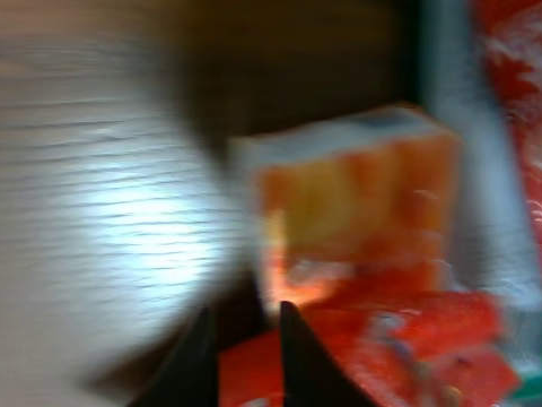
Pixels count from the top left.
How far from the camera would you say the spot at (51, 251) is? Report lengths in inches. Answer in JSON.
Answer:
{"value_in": 4.6}
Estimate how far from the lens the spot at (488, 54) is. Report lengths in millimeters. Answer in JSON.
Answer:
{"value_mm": 110}
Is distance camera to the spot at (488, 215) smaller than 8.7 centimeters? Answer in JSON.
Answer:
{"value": false}
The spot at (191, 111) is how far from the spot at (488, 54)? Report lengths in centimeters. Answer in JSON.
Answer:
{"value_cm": 8.7}
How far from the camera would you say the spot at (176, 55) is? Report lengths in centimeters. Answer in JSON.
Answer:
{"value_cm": 9.7}
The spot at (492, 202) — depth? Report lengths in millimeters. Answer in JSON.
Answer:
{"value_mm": 134}
